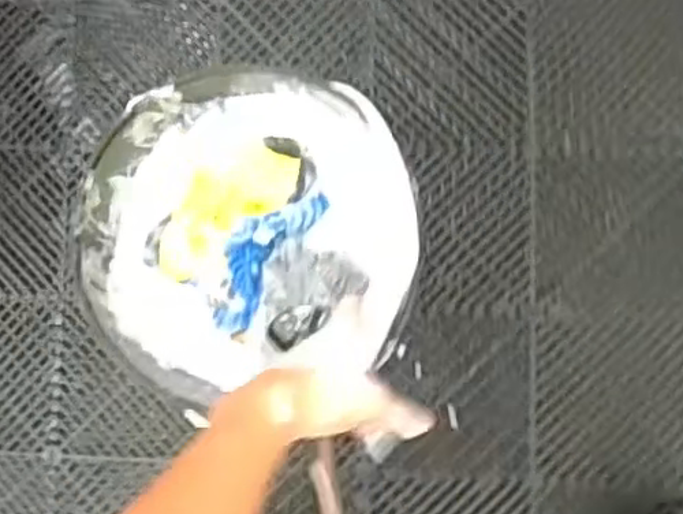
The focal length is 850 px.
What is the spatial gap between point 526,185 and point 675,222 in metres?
0.176

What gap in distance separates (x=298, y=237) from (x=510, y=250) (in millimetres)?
341

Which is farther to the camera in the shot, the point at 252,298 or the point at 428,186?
the point at 428,186

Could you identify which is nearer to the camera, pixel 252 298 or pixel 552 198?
pixel 252 298

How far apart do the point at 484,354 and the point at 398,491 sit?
192 mm

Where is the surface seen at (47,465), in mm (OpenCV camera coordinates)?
(-368, 259, 1057)

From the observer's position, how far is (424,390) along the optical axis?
104.5 cm

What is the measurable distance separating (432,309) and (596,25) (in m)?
0.391

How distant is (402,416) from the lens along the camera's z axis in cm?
53.7

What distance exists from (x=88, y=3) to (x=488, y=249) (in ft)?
1.944

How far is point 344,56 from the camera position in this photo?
3.437ft

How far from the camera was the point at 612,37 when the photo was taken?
1.032 m

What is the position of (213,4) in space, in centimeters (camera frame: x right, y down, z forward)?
(-16.2, -32.0, 104.9)

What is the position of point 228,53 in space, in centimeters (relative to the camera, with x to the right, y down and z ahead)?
(-14.2, -25.6, 105.0)

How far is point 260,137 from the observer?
2.653 feet

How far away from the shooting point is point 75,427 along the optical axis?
41.68 inches

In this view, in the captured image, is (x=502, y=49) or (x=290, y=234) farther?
(x=502, y=49)

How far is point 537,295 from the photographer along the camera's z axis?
1.043m

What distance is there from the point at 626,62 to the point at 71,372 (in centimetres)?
77.6

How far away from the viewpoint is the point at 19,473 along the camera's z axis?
106.1 centimetres

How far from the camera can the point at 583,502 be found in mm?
1047
